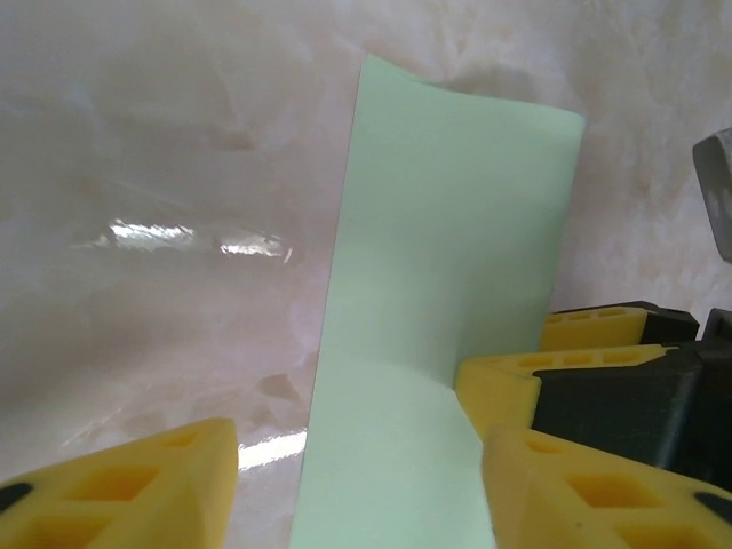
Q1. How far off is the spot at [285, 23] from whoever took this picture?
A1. Roughly 118 mm from the viewpoint.

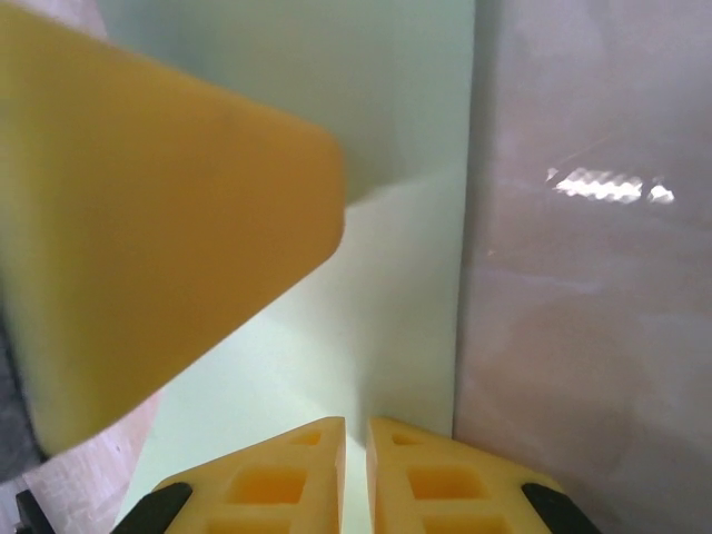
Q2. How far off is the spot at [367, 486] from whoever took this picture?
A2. Roughly 98 mm from the viewpoint.

